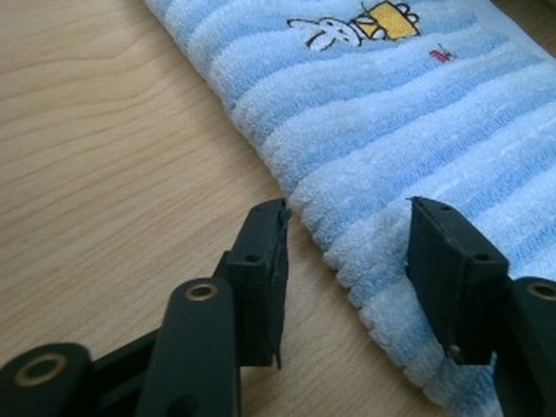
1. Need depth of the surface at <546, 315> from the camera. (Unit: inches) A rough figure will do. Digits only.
2
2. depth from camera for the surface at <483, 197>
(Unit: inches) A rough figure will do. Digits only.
4
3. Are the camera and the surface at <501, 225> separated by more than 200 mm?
no
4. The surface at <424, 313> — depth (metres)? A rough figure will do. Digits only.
0.08
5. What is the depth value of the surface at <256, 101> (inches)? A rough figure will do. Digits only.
5
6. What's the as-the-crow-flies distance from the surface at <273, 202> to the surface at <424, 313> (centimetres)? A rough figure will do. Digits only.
4
